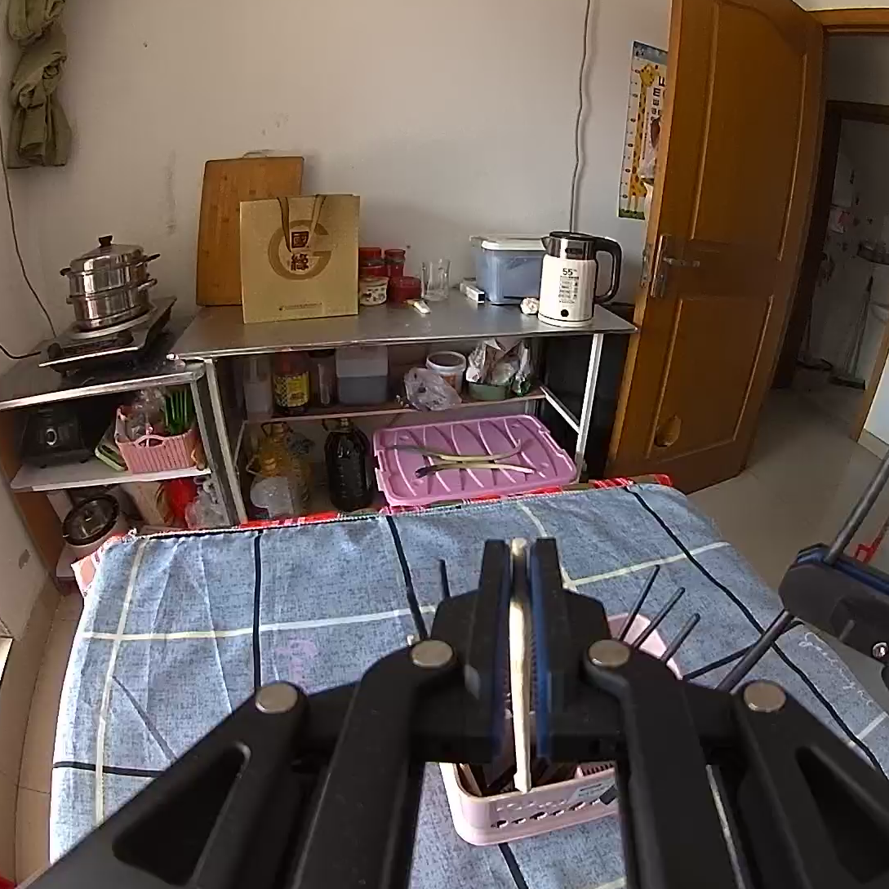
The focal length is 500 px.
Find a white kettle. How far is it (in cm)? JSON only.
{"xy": [571, 300], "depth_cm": 125.1}
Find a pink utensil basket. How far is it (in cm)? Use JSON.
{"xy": [507, 815], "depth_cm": 25.0}
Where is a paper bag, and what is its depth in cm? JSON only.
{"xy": [299, 245], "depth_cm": 110.5}
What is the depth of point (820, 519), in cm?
180.9
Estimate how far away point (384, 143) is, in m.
1.288
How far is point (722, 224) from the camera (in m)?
1.341
